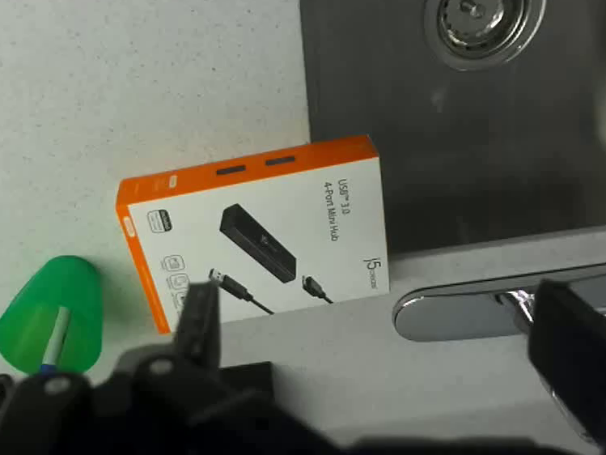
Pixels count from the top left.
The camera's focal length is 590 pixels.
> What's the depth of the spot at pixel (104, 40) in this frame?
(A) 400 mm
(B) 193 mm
(A) 400 mm
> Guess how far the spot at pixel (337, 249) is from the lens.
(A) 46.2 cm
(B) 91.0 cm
(A) 46.2 cm
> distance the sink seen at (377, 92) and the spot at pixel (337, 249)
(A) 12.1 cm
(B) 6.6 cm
(A) 12.1 cm
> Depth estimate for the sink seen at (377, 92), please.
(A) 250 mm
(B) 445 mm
(B) 445 mm
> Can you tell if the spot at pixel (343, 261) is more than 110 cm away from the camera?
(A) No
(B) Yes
(A) No
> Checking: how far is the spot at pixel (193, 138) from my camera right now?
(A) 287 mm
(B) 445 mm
(B) 445 mm
